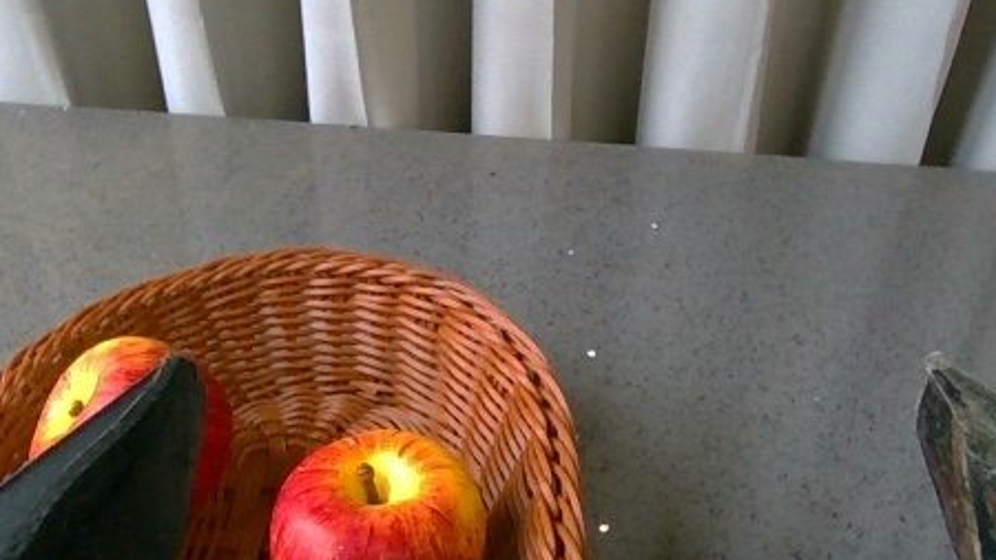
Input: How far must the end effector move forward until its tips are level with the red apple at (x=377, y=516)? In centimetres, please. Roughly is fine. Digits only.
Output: 11
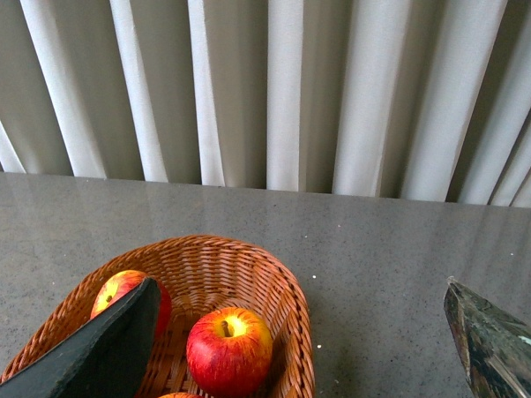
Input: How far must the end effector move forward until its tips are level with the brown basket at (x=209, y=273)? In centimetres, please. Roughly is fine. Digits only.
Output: 26
